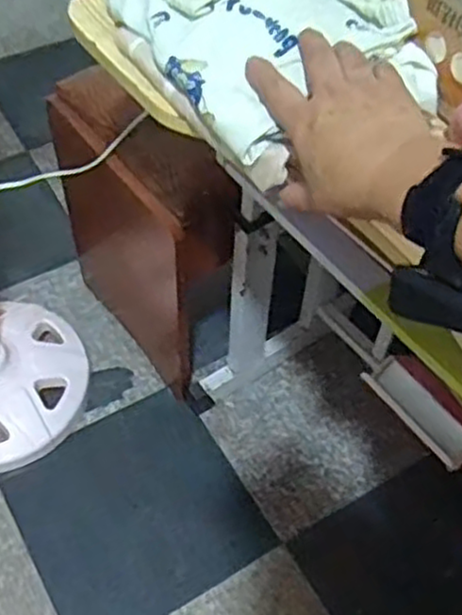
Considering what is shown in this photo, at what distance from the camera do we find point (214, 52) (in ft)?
1.699

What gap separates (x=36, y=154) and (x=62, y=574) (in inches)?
32.80

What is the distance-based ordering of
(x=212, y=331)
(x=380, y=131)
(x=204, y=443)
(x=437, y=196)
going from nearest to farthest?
1. (x=437, y=196)
2. (x=380, y=131)
3. (x=204, y=443)
4. (x=212, y=331)

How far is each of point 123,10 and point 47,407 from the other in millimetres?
660

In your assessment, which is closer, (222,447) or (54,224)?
(222,447)

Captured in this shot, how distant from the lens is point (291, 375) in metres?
1.178

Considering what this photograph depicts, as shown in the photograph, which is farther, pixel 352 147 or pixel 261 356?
pixel 261 356

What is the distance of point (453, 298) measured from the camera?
0.384 m

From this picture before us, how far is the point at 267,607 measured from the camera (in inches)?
37.40

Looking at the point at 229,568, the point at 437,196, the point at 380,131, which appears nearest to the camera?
the point at 437,196

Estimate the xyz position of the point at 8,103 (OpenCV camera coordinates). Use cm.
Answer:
(-47.1, -43.4, 155.5)

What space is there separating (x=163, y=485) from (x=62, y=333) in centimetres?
29.6

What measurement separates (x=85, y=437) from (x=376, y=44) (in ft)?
2.514

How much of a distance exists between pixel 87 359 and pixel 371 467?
0.472 m

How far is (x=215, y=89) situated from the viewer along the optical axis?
0.500 metres

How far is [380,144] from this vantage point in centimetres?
41.0

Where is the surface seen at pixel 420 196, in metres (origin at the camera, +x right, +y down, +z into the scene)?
(0.095, -0.056, 0.363)

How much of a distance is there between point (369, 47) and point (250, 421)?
0.712 meters

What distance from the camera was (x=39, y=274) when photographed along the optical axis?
1316 millimetres

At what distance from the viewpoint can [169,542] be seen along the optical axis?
3.353 feet

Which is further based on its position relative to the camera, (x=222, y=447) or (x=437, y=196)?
(x=222, y=447)

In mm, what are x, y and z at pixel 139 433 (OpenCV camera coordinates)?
(-140, 193, 1110)

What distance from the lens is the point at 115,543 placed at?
101.4cm
